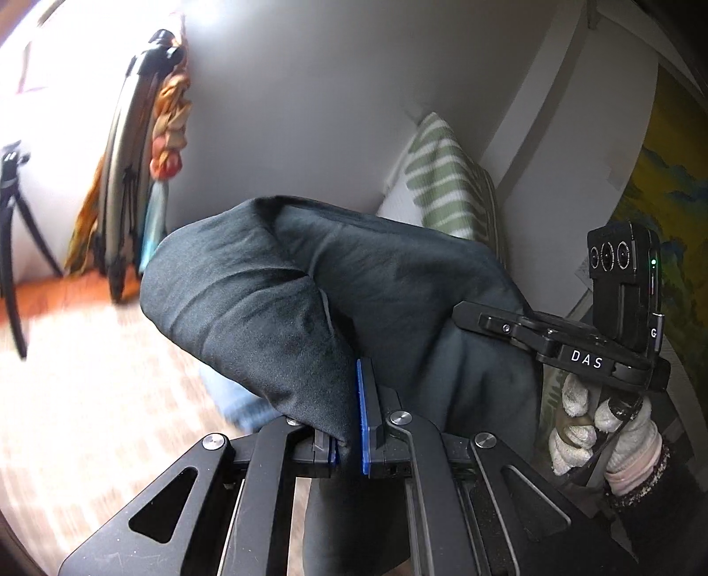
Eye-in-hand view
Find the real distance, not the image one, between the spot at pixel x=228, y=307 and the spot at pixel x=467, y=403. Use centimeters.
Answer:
About 14.9 centimeters
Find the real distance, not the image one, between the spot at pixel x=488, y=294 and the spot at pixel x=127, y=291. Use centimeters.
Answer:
About 38.2 centimeters
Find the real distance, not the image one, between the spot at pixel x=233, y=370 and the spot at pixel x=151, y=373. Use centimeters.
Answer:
About 18.1 centimeters
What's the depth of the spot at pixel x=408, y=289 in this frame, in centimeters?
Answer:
About 18.2 centimeters
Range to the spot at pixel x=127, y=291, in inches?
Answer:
About 9.7 inches
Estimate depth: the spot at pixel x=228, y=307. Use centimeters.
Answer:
About 10.2 centimeters
